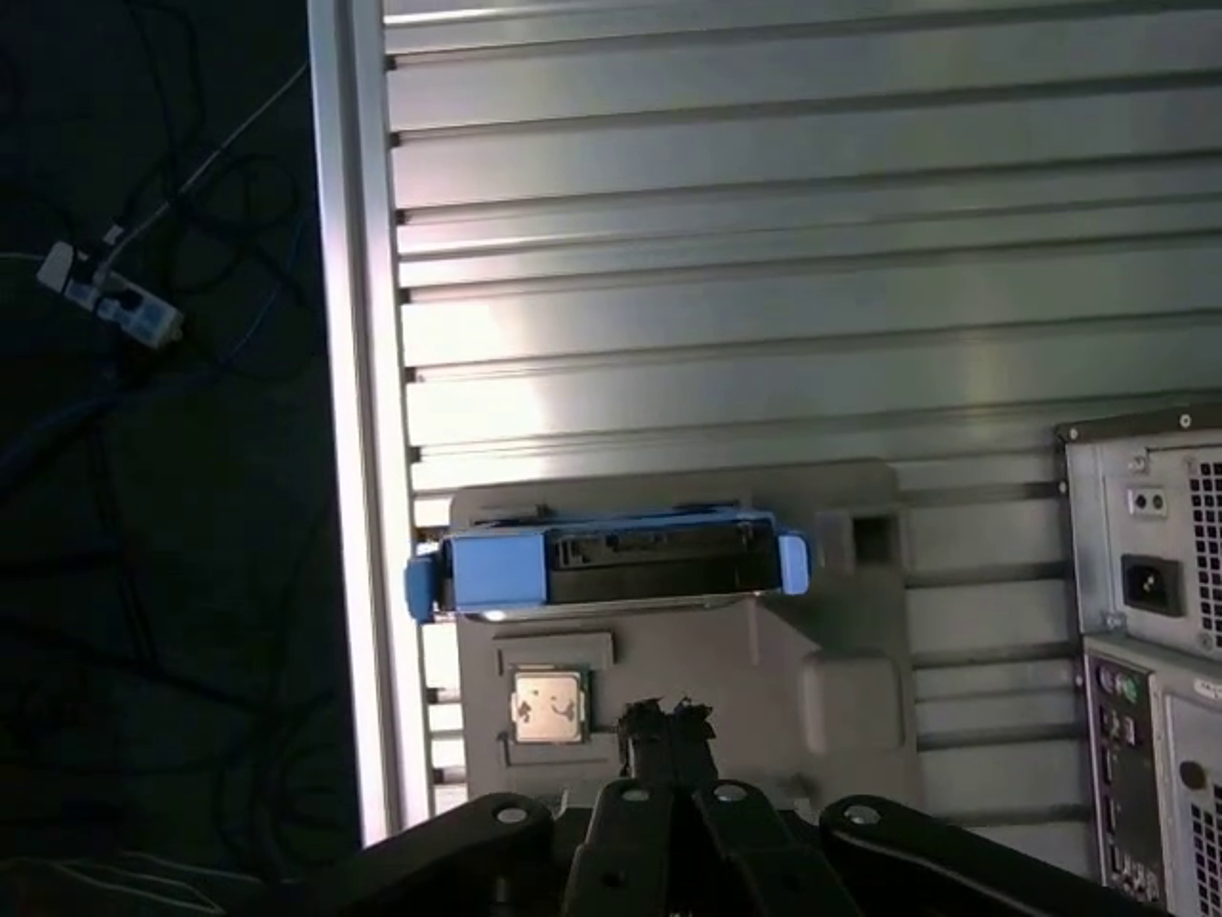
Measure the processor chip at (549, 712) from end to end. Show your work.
Physical size ≈ 3.4 cm
Edges: (549, 669), (549, 742)
Apparent size = 742 − 669 = 73 px
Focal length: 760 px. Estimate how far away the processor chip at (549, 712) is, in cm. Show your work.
Depth = focal length × physical size / apparent size = 760 × 3.4 / 73 = 35.4 cm
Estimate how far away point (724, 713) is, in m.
0.362
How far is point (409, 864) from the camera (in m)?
0.094
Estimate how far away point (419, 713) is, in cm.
36.9
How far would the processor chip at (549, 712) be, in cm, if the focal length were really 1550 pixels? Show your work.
Depth = focal length × physical size / apparent size = 1550 × 3.4 / 73 = 72.2 cm
